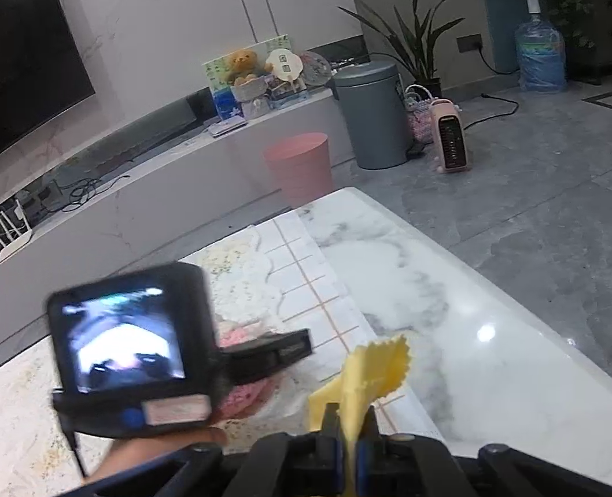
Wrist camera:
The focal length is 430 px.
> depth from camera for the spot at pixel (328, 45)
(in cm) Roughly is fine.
181 cm
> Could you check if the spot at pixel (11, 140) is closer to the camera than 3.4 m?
Yes
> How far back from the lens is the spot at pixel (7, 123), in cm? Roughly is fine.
139 cm
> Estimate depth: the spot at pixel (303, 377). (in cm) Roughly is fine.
33 cm
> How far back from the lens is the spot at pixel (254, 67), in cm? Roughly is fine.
168 cm
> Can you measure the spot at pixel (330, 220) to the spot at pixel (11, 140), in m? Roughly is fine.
1.57 m
